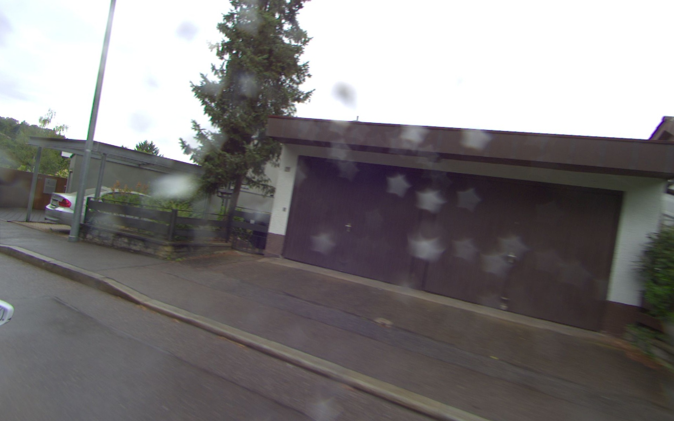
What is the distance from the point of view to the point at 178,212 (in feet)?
24.4

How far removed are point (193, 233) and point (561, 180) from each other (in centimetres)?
723

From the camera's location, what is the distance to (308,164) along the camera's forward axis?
25.5ft

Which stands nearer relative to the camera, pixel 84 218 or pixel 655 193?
pixel 655 193

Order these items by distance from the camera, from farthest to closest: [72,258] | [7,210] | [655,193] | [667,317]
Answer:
[7,210] > [72,258] > [655,193] > [667,317]

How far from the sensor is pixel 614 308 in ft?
18.4

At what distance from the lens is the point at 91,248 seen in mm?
7595

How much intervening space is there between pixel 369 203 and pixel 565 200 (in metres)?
3.46

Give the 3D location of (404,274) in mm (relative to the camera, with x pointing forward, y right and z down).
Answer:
(6823, 1306, 1026)

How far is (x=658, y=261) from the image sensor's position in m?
5.12

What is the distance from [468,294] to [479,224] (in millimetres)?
1265

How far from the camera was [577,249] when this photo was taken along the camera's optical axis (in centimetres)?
584

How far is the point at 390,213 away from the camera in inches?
276

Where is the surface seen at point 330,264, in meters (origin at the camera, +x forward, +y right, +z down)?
(7.41, -0.18, 0.92)

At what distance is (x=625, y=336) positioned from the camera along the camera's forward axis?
548cm

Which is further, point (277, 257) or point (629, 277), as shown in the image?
point (277, 257)

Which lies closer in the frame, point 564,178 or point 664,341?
point 664,341

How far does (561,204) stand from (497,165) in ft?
4.02

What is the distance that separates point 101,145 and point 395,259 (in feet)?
25.7

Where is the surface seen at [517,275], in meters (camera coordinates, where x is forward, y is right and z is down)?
(6.12, 3.17, 0.95)

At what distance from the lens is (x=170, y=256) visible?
692 centimetres

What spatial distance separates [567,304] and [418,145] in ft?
11.8

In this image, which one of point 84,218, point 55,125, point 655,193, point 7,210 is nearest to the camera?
point 655,193
